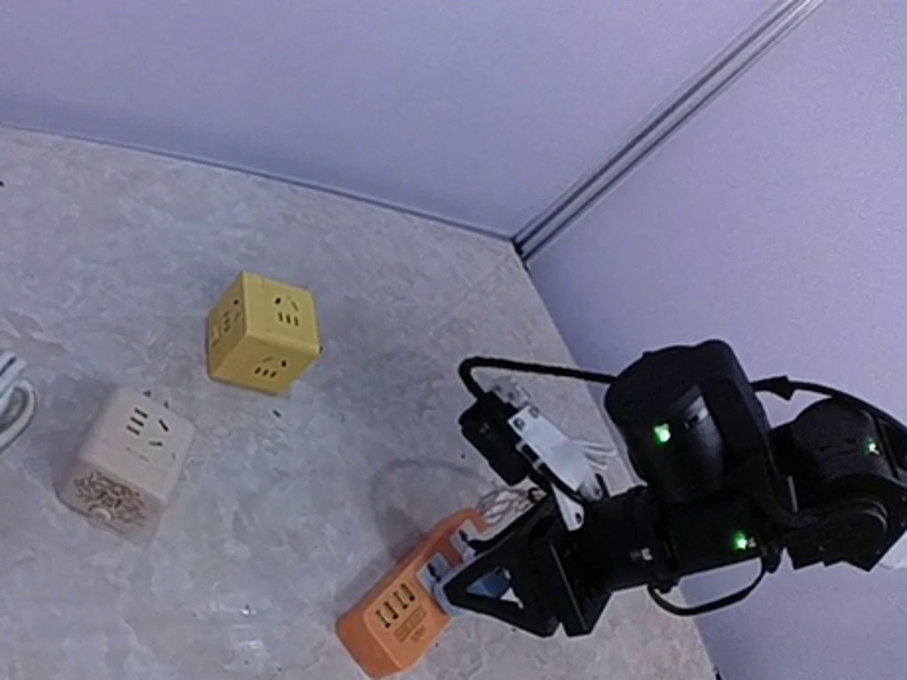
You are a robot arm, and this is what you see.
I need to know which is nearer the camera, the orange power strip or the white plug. the white plug
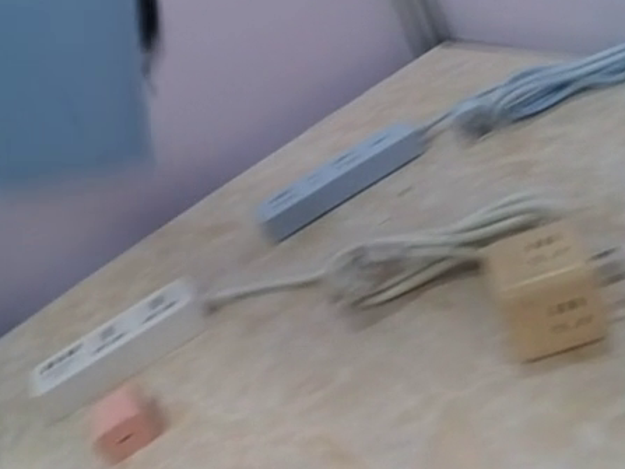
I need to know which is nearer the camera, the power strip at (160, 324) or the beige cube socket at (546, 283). the beige cube socket
